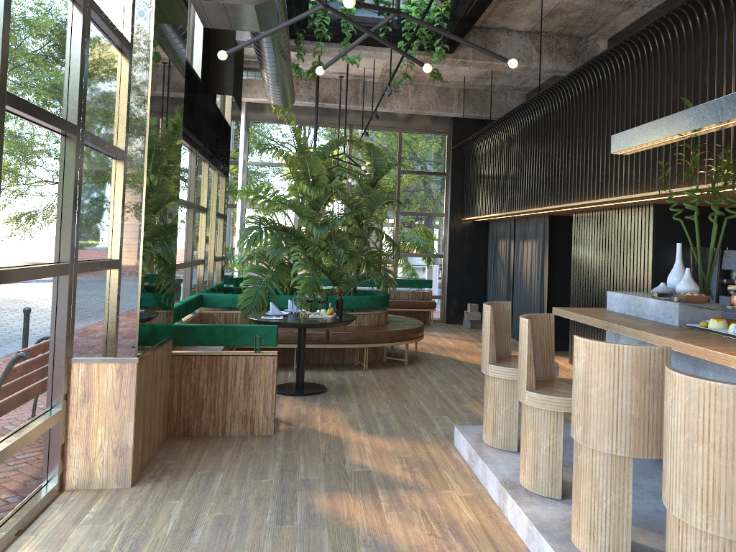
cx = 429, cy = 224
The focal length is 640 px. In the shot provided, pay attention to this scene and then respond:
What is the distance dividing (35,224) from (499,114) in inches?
375

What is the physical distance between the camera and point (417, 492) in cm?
391

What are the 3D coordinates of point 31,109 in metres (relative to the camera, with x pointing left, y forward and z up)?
(1.96, 3.15, 0.57)

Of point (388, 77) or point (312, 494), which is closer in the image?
point (312, 494)

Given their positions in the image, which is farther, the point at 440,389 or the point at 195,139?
the point at 195,139

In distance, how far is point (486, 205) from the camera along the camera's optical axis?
1102 centimetres

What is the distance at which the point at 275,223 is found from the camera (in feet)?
27.6

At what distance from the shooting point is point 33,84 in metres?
3.29

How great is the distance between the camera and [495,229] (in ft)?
39.3

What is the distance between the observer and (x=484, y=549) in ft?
10.5

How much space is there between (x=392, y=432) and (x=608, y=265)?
3.58 metres

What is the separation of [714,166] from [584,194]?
2310 mm

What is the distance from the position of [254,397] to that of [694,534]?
363cm

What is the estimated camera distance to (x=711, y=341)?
3463mm

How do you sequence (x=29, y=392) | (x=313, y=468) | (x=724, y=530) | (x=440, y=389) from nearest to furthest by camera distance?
(x=724, y=530), (x=29, y=392), (x=313, y=468), (x=440, y=389)

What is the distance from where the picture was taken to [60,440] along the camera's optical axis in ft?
12.2

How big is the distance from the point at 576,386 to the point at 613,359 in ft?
0.90

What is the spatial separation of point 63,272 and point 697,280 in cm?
403

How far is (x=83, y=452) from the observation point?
3.79 m

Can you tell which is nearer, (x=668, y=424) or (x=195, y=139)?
(x=668, y=424)

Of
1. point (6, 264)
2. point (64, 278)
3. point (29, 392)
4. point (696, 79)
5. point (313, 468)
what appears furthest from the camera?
point (696, 79)

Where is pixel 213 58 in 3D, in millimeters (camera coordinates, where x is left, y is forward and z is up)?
(2643, 7834, 2042)

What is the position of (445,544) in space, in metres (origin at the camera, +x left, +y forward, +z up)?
(-0.09, 3.25, -1.63)
